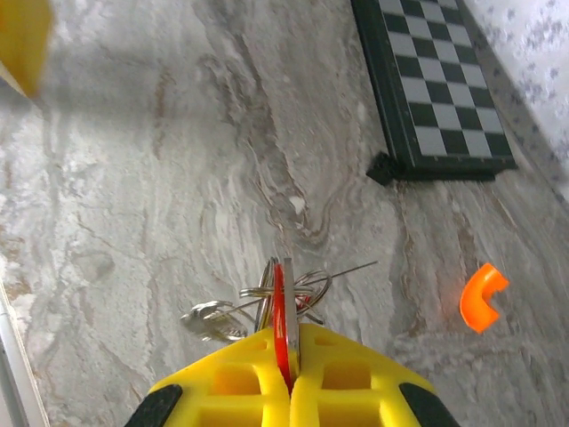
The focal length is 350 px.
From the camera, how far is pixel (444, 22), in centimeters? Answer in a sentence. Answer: The camera is 55.0 centimeters from pixel (444, 22).
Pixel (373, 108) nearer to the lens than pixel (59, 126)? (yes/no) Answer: No.
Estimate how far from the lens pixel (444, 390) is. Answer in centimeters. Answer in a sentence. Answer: Its depth is about 38.6 centimeters.
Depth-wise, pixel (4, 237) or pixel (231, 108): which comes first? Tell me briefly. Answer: Pixel (4, 237), by the look of it.
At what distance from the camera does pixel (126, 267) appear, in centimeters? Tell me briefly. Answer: Around 33.1 centimeters.
